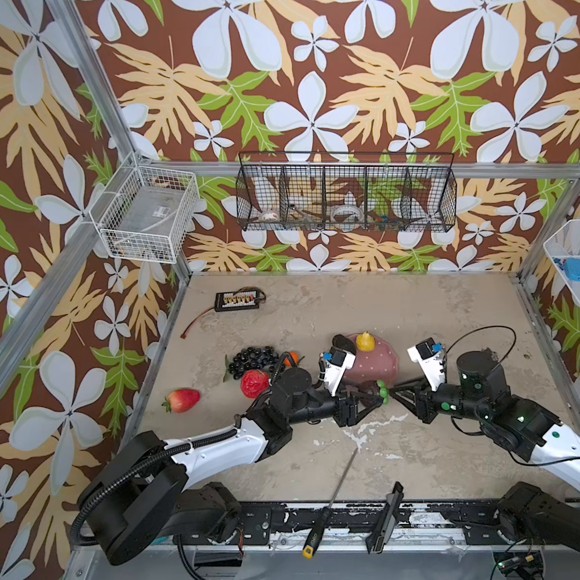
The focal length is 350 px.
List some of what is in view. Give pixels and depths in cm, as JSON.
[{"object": "blue object in basket", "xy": [578, 270], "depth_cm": 87.5}, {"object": "black wire basket", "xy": [283, 192], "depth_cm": 98.4}, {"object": "black clamp bracket", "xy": [375, 543], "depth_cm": 71.6}, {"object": "black mounting rail", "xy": [415, 523], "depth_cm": 76.5}, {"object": "yellow handled screwdriver", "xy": [315, 536], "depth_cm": 72.3}, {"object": "white wire basket", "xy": [144, 213], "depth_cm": 86.3}]
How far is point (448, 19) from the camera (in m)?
0.71
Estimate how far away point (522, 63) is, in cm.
77.1
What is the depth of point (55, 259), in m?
0.67
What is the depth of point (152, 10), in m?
0.70
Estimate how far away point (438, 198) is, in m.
1.00
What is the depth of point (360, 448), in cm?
86.2
